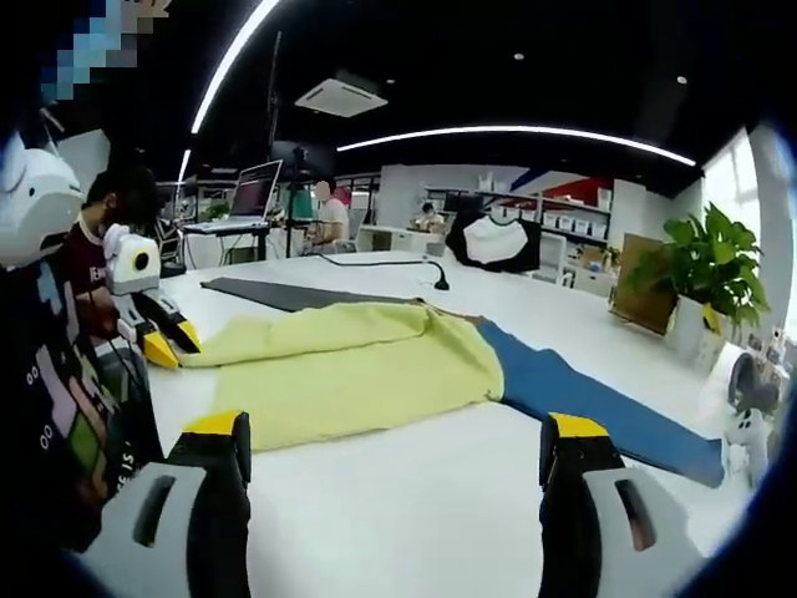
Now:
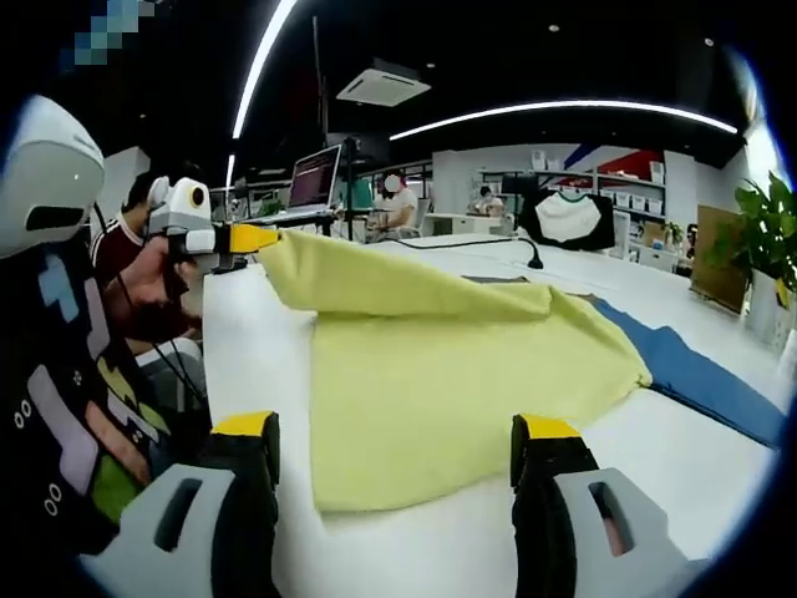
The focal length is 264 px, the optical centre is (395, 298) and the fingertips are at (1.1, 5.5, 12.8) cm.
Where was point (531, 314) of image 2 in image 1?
[406, 333]
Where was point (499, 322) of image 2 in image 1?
[378, 338]
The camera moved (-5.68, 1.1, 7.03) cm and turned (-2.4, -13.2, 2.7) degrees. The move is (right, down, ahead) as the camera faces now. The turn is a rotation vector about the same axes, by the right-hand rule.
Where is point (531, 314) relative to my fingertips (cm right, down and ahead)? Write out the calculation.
Match in image 1: (406, 333)
Lens distortion: too large to triangulate
Depth by eye ~ 25.5 cm
Right of the camera ~ 14.5 cm
Down from the camera ~ 1.7 cm
Offset = (right, down, depth) - fingertips = (14.5, 1.7, 25.5) - (1.1, 5.5, 12.8) = (13.4, -3.8, 12.7) cm
Would closing now pinch that exact spot? no
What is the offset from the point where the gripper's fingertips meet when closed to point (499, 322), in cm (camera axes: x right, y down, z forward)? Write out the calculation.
Match in image 1: (378, 338)
Lens distortion: too large to triangulate
Depth by eye ~ 25.6 cm
Right of the camera ~ 10.7 cm
Down from the camera ~ 2.5 cm
Offset = (right, down, depth) - fingertips = (10.7, 2.5, 25.6) - (1.1, 5.5, 12.8) = (9.6, -3.0, 12.8) cm
Would closing now pinch that exact spot? no
